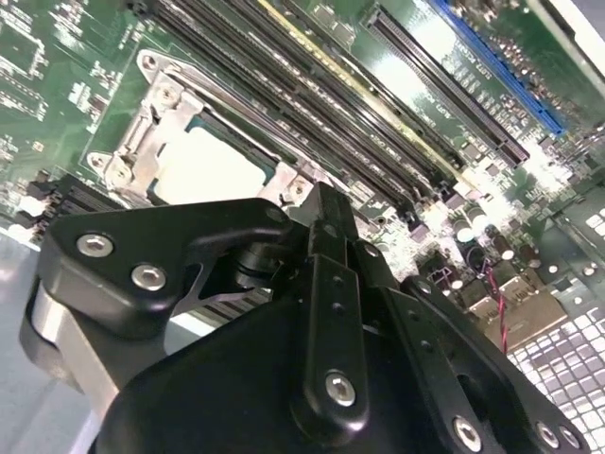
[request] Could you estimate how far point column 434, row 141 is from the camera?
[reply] 16.6cm
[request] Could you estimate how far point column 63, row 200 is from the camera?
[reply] 18.5cm
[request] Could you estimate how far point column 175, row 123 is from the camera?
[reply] 16.1cm
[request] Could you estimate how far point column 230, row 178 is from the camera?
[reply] 17.4cm
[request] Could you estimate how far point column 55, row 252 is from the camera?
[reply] 6.7cm
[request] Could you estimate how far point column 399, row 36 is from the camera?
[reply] 13.9cm
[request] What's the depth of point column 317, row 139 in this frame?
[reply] 16.8cm
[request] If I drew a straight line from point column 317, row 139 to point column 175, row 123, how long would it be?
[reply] 6.2cm
